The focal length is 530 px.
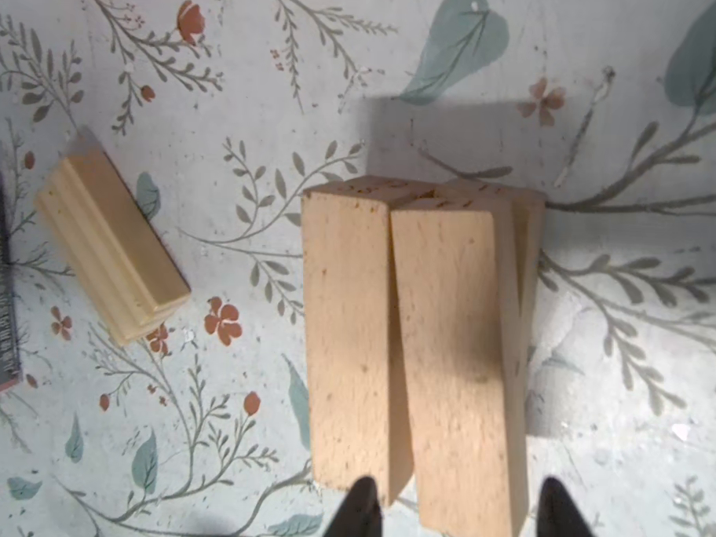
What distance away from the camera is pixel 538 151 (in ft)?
0.402

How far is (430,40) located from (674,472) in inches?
4.72

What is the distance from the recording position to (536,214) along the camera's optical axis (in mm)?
122

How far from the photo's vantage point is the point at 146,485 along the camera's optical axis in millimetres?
253

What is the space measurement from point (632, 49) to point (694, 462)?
3.74 inches

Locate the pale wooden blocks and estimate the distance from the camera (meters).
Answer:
[352,333], 0.132 meters

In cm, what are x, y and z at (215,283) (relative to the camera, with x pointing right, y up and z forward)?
(-4.7, -0.3, 19.7)

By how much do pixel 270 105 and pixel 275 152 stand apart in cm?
1.3

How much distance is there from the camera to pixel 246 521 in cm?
22.3

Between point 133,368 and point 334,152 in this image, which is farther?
point 133,368

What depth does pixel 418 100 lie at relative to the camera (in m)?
0.137

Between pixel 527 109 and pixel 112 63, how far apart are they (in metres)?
0.148

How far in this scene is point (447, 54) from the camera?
0.129 m

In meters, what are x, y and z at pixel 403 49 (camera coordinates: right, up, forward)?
(0.012, 0.054, 0.135)

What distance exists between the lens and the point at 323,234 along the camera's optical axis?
0.424ft

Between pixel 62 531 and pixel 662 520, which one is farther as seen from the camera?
pixel 62 531

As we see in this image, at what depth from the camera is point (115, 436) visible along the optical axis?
0.256 meters

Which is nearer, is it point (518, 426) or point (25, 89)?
point (518, 426)
